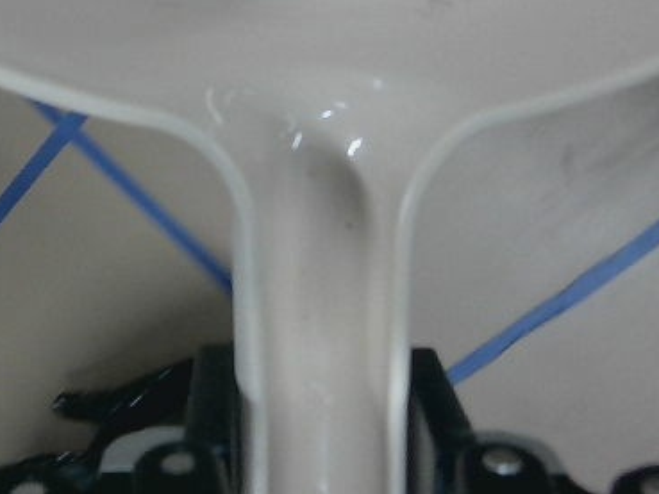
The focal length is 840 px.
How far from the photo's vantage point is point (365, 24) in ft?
0.573

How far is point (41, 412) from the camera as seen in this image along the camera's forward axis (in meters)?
0.512

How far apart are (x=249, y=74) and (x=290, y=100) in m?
0.011

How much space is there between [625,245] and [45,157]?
0.300 m

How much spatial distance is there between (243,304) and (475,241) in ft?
0.975

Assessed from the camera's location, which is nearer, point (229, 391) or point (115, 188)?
point (229, 391)

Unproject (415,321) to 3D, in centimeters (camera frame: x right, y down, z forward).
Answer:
(4.6, 4.0, 45.7)

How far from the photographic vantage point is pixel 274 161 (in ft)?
0.485

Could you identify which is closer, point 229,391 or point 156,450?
point 156,450

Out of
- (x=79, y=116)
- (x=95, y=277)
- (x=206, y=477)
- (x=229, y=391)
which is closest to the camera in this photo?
(x=206, y=477)

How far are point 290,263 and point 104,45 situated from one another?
0.179 feet

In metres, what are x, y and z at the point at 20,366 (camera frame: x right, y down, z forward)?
(-0.188, 0.073, 0.500)

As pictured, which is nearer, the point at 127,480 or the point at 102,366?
the point at 127,480

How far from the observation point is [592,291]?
0.431 metres

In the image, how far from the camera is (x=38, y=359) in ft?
1.626

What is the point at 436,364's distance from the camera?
0.147m

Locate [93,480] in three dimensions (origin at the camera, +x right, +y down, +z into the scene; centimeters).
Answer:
(-3.0, 2.9, 10.5)

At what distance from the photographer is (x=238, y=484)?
138mm

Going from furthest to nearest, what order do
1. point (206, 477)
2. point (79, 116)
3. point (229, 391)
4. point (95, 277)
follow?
point (95, 277), point (79, 116), point (229, 391), point (206, 477)

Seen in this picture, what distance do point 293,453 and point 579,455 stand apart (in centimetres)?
37.9

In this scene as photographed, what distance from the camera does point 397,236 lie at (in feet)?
0.481

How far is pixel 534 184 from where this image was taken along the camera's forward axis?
1.345ft

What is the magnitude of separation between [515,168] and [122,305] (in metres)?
0.227
